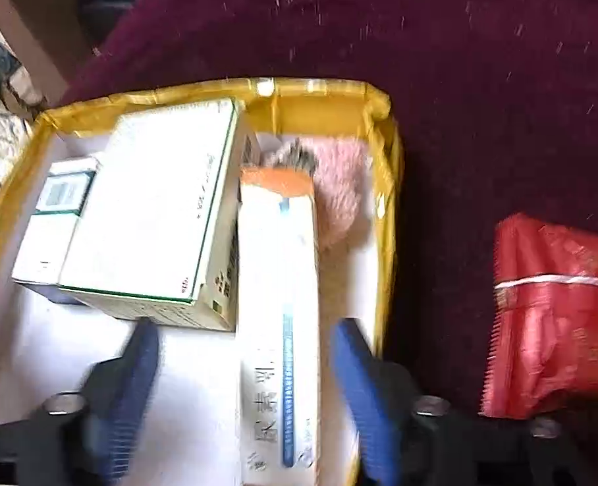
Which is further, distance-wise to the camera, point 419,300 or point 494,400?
point 419,300

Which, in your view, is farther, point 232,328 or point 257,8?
point 257,8

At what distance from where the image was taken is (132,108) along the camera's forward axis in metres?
0.207

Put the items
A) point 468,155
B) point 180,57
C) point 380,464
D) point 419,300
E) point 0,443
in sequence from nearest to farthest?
point 0,443
point 380,464
point 419,300
point 468,155
point 180,57

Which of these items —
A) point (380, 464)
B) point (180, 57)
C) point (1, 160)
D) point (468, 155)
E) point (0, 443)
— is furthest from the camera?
point (1, 160)

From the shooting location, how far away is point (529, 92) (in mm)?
205

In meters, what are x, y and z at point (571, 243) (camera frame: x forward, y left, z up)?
(0.144, -0.117, -0.002)

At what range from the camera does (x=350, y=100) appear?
0.574 feet

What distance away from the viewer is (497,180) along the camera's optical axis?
0.186m

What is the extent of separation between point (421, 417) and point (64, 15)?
1.370m

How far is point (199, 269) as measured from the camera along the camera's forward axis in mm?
148

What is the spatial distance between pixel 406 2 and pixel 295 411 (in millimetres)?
286

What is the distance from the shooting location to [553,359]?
0.420ft

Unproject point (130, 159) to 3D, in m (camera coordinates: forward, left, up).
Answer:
(0.178, 0.080, 0.040)

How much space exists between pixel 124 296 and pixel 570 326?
6.94 inches

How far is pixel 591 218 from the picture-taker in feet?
0.542

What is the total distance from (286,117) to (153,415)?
0.156 meters

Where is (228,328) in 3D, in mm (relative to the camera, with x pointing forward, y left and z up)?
(171, 30, -37)

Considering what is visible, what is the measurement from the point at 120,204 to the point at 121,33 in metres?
0.252

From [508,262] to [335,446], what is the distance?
10.2 centimetres

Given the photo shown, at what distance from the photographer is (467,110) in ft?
0.682

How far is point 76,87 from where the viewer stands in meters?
0.296
